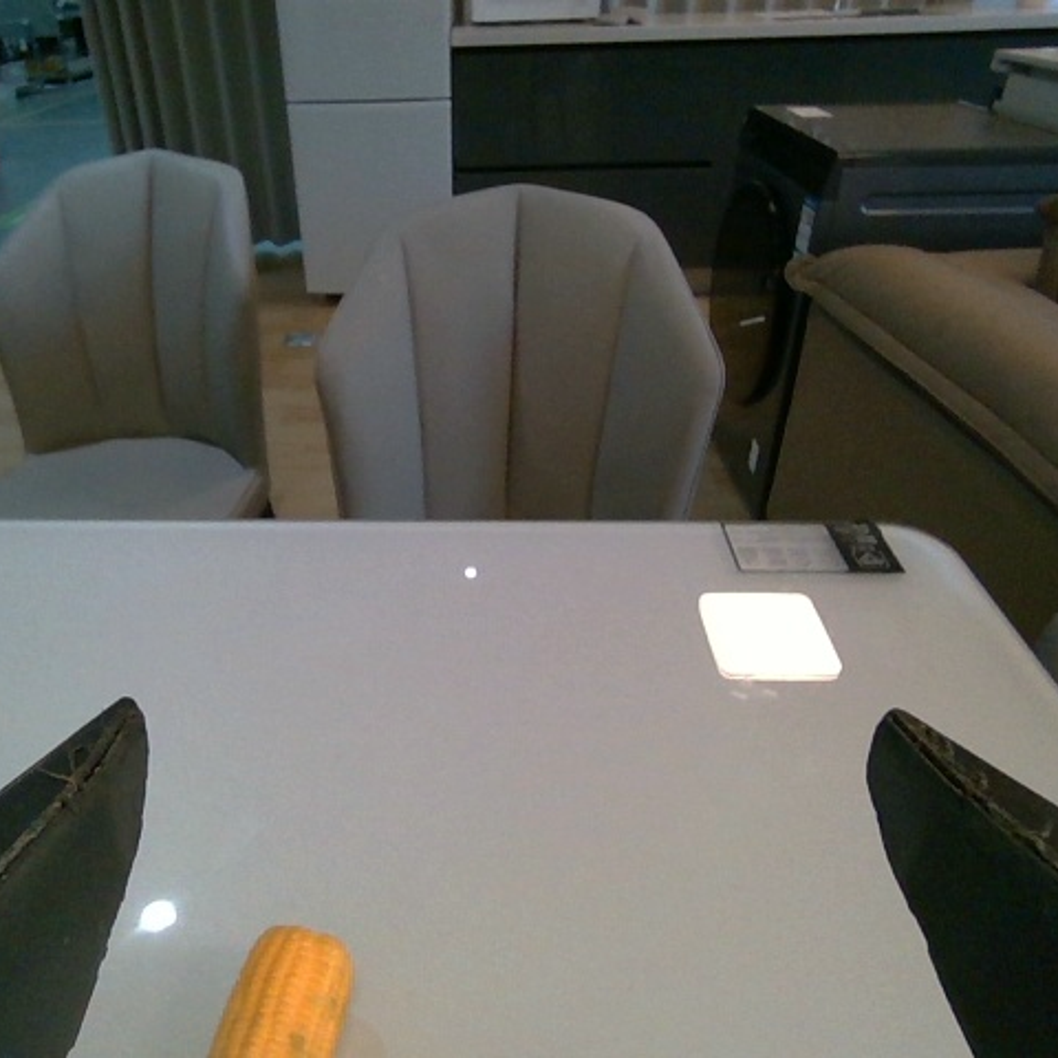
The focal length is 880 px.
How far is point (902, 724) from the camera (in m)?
0.095
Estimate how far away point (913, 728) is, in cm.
9.4
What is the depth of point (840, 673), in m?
0.641
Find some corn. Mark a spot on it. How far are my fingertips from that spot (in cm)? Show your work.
Where the fingertips would meet: at (503, 736), depth ≈ 10.0 cm
Corn: at (289, 997), depth ≈ 36.6 cm
Forward = object depth - fingertip depth = 36.6 - 10.0 = 26.6 cm
Right of the fingertips ≈ -6.9 cm
Down from the fingertips ≈ 17.0 cm
Distance = √(forward² + right² + down²) = √(26.6² + (-6.9)² + 17.0²) = 32.3 cm
